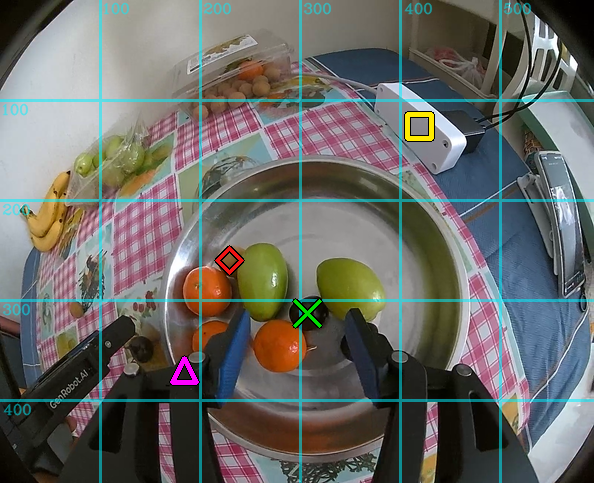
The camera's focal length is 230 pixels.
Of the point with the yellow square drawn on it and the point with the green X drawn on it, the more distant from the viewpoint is the point with the yellow square drawn on it.
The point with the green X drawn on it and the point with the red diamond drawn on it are 0.074 m apart.
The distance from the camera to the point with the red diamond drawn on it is 0.174 m.
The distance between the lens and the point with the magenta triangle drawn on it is 0.065 m.
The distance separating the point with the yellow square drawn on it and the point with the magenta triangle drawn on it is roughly 0.254 m.
